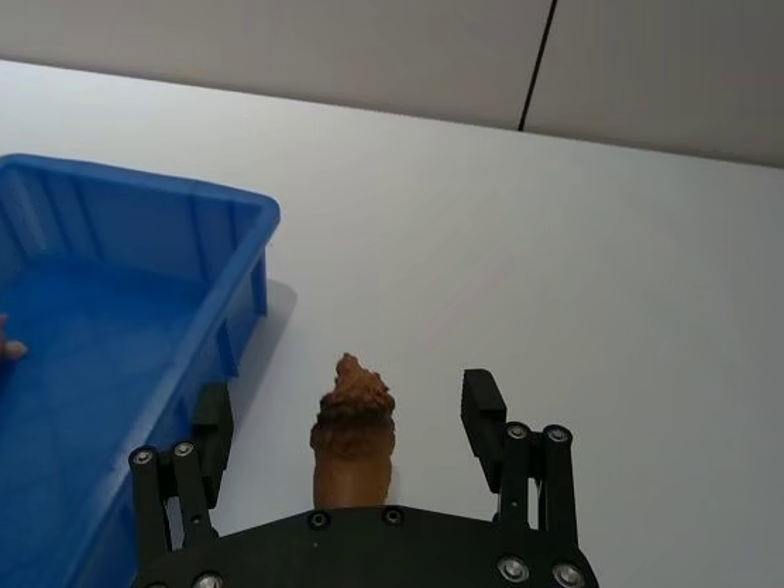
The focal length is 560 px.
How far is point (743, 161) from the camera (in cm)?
49.0
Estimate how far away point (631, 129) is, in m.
0.498
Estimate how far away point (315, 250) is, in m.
0.383
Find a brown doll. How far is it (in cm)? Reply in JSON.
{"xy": [356, 439], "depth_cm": 21.1}
